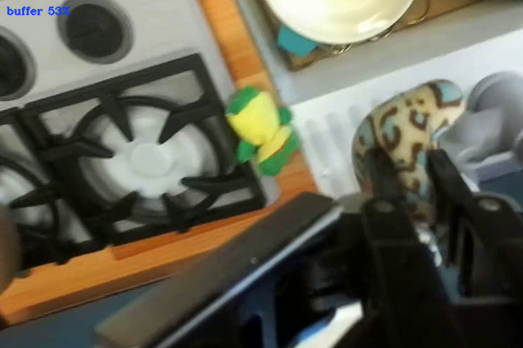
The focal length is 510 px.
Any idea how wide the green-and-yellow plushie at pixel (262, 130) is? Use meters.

0.044 m

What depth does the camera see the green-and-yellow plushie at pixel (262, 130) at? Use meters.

0.372 m

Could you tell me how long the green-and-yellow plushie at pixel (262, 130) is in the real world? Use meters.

0.069 m

